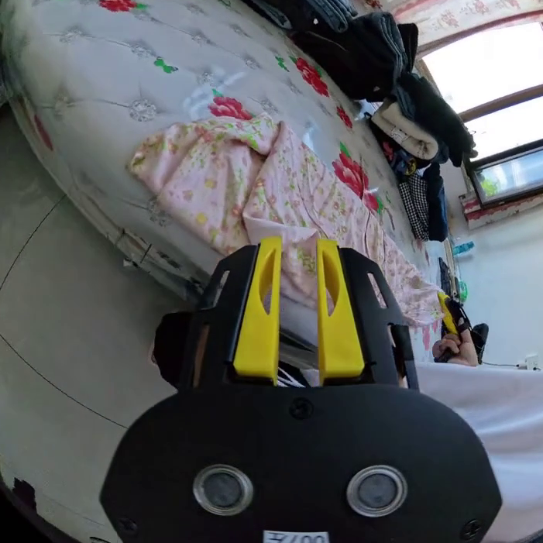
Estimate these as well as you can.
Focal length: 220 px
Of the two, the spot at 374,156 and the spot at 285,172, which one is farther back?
spot at 374,156
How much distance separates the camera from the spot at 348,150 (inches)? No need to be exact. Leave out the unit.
21
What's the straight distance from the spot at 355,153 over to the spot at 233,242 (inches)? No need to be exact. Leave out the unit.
21
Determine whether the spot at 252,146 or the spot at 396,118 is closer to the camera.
spot at 252,146
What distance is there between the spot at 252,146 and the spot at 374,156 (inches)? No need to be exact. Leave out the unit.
25
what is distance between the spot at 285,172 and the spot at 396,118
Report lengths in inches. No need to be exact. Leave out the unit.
27
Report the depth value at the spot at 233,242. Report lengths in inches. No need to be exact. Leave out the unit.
10
